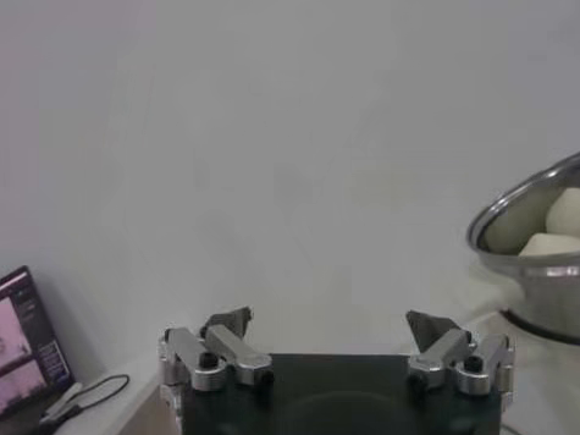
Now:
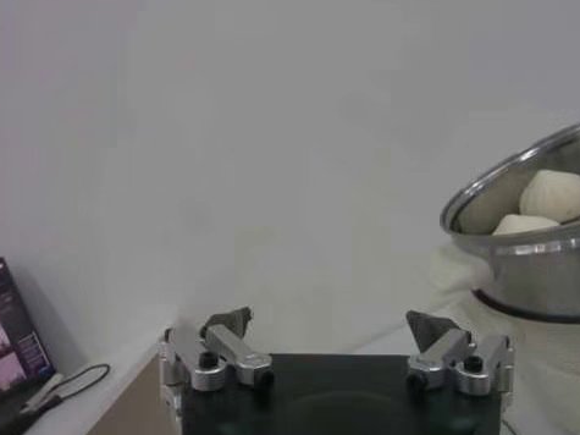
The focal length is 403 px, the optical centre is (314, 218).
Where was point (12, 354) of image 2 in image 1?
[33, 362]
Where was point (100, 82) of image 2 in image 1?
[125, 96]
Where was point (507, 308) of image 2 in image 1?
[538, 330]
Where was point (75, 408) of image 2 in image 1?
[94, 419]
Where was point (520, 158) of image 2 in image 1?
[547, 175]
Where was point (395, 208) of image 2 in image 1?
[415, 222]
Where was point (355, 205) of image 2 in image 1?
[375, 220]
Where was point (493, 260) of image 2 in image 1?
[524, 281]
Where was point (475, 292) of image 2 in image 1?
[504, 313]
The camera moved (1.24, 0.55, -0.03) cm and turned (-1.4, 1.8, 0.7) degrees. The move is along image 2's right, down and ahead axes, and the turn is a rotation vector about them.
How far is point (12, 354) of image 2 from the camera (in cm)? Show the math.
Same point in image 1: (33, 362)
Lens distortion: small
Without the rotation = (33, 362) rotated by (1.4, -1.8, -0.7) degrees = (18, 358)
Disparity in x = 18 - 12 = 6 px, too small to triangulate
Depth ≈ 74.3 cm
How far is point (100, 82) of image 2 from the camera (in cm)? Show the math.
Same point in image 1: (125, 96)
Lens distortion: small
Without the rotation = (125, 96) rotated by (1.4, -1.8, -0.7) degrees = (106, 86)
Disparity in x = 106 - 100 = 6 px, too small to triangulate
Depth ≈ 68.9 cm
